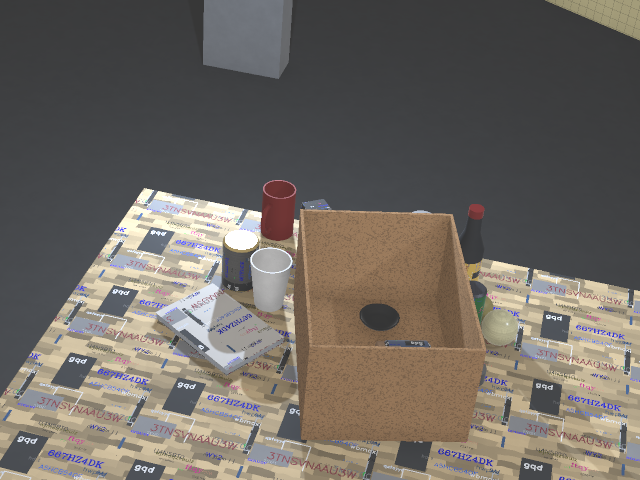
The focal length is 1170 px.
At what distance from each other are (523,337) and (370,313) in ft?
1.020

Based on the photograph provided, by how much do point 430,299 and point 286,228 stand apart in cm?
35.7

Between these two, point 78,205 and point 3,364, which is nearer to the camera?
point 3,364

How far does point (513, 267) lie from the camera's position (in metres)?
2.543

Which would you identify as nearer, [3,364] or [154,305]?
[154,305]

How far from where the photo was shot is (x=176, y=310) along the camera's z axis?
2321mm

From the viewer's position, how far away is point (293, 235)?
8.454 ft

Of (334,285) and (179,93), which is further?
(179,93)

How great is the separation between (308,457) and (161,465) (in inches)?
10.04

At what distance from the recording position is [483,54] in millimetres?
4949

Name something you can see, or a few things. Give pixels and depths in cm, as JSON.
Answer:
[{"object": "cup", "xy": [270, 277], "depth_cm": 229.4}, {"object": "mug", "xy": [278, 210], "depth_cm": 250.8}]

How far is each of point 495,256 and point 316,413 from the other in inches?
73.24

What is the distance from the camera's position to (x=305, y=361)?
2.032m

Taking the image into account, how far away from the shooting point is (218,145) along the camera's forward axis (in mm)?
4214

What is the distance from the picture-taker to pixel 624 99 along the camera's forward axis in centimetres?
472.3

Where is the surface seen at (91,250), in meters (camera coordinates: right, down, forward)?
(-0.714, 0.033, 3.665)

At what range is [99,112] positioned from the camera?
433.6 centimetres

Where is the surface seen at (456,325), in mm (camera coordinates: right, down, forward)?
(257, 161, 2206)
